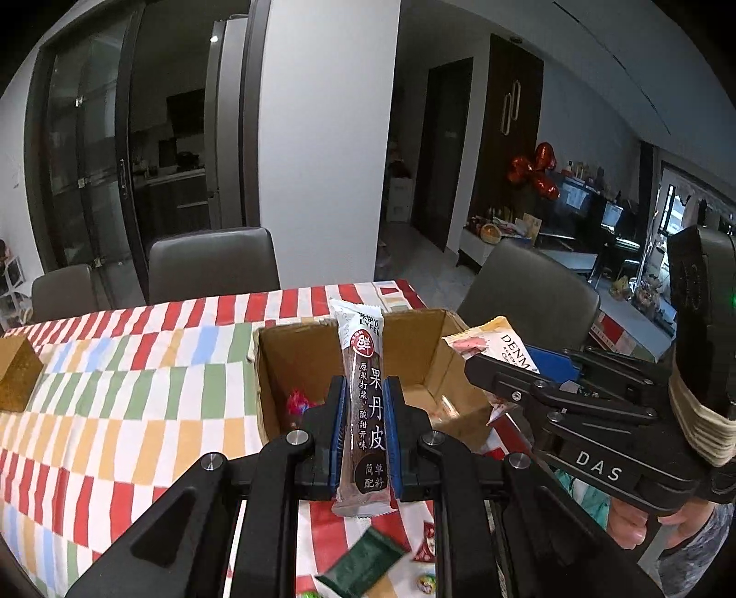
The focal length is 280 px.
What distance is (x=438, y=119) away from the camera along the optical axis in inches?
98.38

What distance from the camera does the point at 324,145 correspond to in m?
1.08

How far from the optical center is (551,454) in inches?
2.89

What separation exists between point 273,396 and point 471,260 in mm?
2447

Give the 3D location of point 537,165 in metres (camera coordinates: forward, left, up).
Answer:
(1.973, -1.584, 1.345)

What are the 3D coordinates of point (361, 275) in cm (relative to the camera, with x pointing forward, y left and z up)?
(153.2, 1.8, 20.2)

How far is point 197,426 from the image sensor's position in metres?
0.32

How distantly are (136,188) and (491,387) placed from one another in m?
3.66

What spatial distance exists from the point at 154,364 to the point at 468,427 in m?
0.49

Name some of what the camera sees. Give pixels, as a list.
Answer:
- striped table [115,391]

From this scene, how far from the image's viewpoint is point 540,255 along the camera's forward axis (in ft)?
2.09

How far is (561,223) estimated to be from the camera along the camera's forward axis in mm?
2409

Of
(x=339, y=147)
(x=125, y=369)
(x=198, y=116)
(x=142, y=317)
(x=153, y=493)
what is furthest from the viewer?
(x=198, y=116)

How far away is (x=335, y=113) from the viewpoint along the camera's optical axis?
39.38 inches

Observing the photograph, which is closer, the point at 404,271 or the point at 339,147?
the point at 339,147

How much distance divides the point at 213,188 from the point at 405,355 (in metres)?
1.44

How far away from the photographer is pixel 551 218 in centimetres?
231.8

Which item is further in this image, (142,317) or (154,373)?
(142,317)
